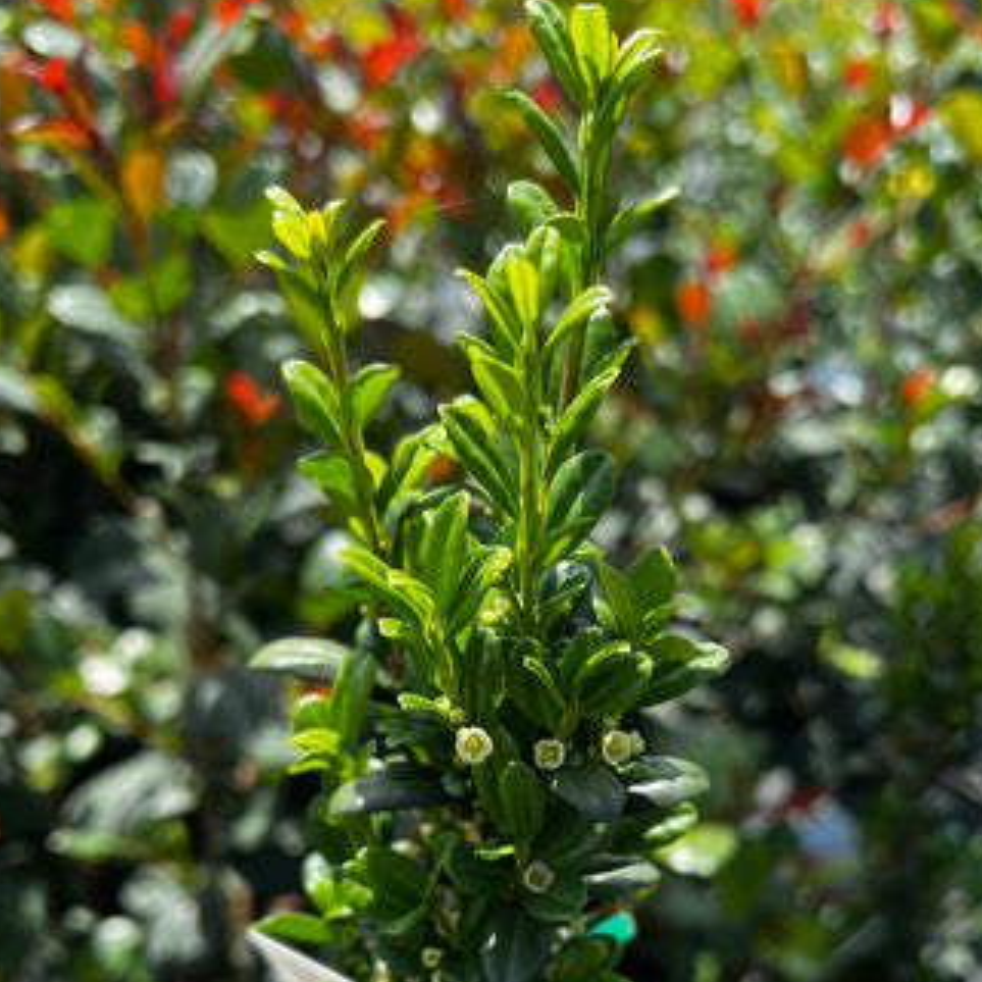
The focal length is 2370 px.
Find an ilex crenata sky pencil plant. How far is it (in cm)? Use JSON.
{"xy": [481, 830], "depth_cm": 61.4}
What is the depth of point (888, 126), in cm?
98.0
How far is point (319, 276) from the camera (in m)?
0.585
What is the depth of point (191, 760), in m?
0.922
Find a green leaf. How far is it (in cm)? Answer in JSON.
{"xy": [133, 793], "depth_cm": 93.2}
